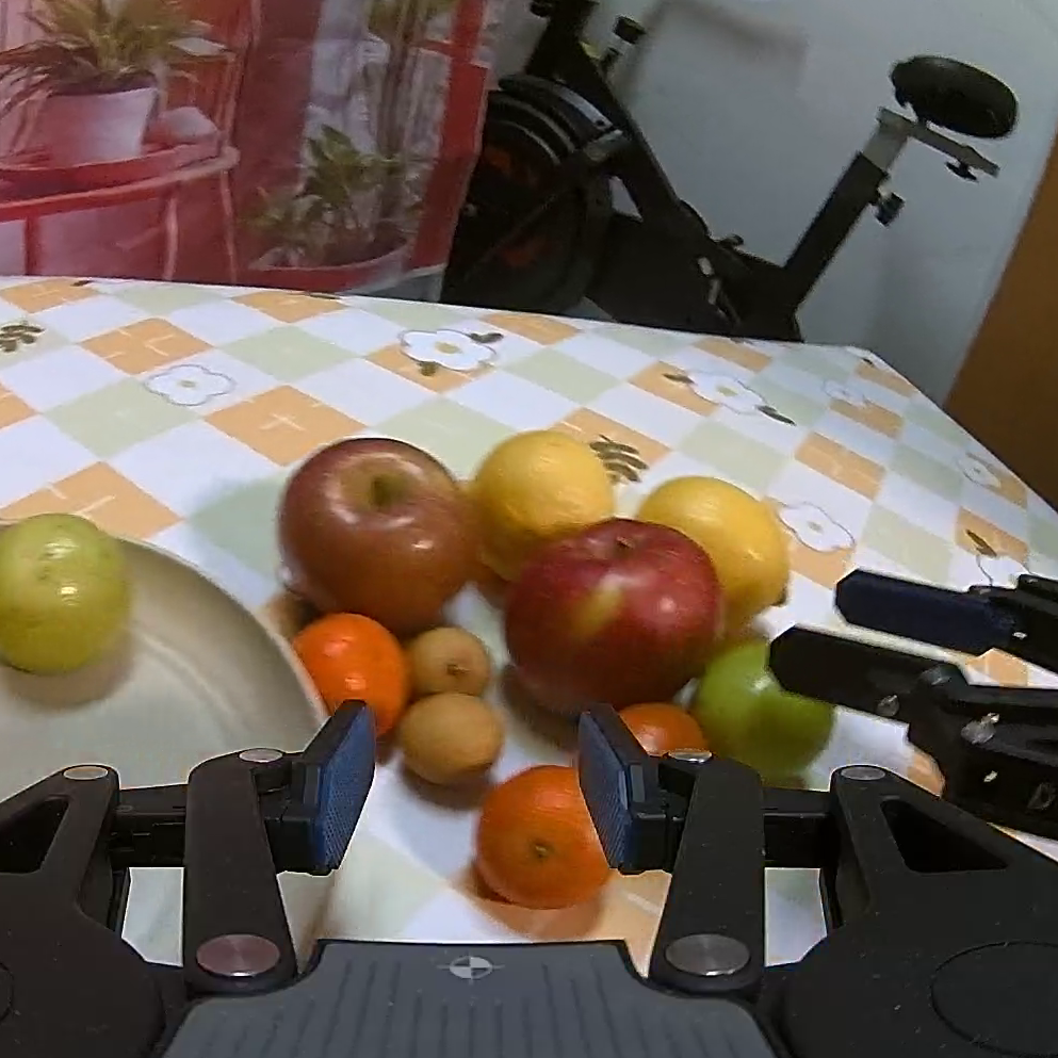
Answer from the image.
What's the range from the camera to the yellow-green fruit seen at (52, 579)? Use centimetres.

Around 19.7 centimetres.

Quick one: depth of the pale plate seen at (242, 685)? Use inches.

Around 8.7 inches.

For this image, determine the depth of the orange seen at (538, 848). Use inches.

Around 7.1 inches.

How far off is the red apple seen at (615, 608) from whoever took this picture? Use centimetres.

Around 21.9 centimetres.

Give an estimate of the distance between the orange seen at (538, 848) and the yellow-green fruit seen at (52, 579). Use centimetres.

Around 14.6 centimetres.

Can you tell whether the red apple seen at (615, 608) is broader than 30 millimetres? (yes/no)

Yes.

